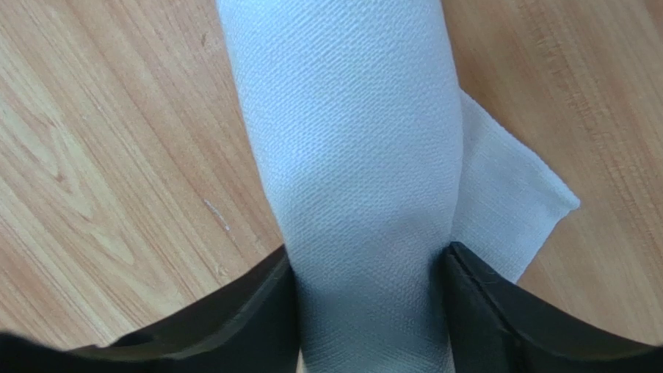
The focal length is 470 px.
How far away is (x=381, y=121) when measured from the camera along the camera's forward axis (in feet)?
0.352

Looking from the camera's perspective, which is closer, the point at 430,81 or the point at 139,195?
the point at 430,81

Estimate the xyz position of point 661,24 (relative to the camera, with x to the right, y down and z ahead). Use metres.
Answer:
(0.091, -0.045, 0.122)

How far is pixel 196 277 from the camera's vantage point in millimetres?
165

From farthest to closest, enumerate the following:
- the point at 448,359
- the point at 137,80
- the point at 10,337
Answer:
1. the point at 137,80
2. the point at 448,359
3. the point at 10,337

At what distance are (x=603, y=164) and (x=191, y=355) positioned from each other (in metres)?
0.126

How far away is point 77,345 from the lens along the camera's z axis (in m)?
0.180

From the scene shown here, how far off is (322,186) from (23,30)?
0.107 m

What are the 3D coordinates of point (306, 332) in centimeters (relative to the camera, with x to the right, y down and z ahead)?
(-0.6, 3.9, 12.6)

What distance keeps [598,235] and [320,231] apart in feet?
0.299

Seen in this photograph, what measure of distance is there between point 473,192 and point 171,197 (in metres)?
0.096

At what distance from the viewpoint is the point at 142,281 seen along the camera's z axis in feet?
0.552

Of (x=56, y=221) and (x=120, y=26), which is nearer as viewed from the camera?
(x=120, y=26)

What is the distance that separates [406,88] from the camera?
107 millimetres

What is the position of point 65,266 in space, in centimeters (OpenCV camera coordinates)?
(-9.1, 2.8, 17.1)

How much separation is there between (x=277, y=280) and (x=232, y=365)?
35mm

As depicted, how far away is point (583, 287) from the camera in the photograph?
0.146 m

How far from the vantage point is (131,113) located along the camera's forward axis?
0.498 ft

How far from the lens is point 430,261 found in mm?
121

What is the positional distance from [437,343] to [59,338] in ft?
0.457

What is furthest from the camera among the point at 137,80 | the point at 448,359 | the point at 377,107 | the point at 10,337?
the point at 137,80

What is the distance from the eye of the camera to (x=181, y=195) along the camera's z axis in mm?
157
